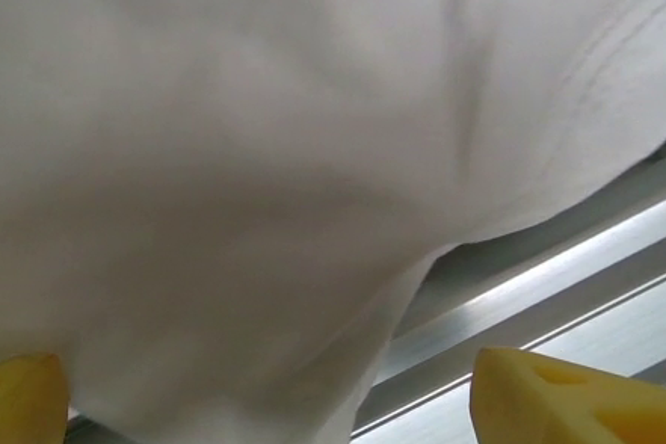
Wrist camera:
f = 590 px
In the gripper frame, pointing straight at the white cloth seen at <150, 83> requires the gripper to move up.
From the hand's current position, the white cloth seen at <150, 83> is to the left.
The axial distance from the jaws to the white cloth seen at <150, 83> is 1.7 centimetres.
